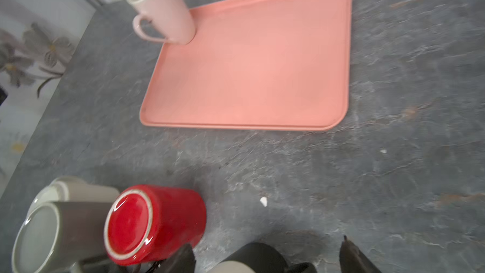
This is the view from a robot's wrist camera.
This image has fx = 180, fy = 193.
Query: Taking the red mug seen at column 156, row 217 as the reference point, is the pink tray seen at column 259, row 73 to the right or to the left in the picture?
Result: right
Query: Which way in the image, up or down, should the robot move the red mug seen at column 156, row 217 to put it at the pink tray seen at column 259, row 73?
Result: up
Query: If the pink tray seen at column 259, row 73 stays put, does the red mug seen at column 156, row 217 need a nudge closer to the camera or farther from the camera to meet it?
Result: farther
